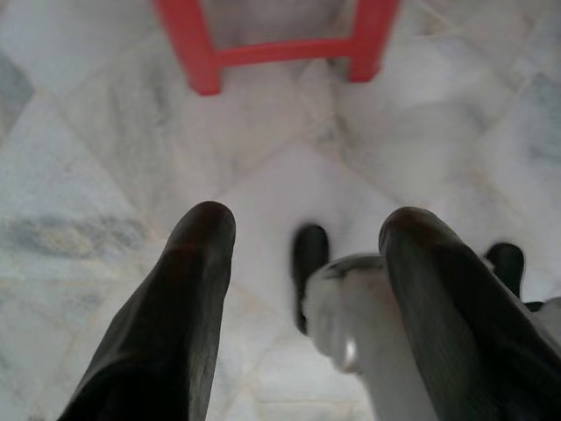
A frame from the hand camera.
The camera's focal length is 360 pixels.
<question>Estimate the distance from the camera to the marble floor at (105, 131).</question>
<answer>65.3 cm</answer>
<question>What distance separates the point at (499, 235) from the camera?</question>
<answer>62.8 cm</answer>
<question>Is the gap between the camera and the point at (281, 324) smaller than 100 cm? Return a boolean.</question>
<answer>True</answer>
<question>How much distance separates the camera from the point at (31, 127)?</question>
<answer>66.3 cm</answer>
<question>which of the point at (21, 307) and the point at (194, 266) does the camera see from farther away</question>
<answer>The point at (21, 307)</answer>
<question>depth from camera for the point at (17, 173)</question>
<answer>66.8 cm</answer>
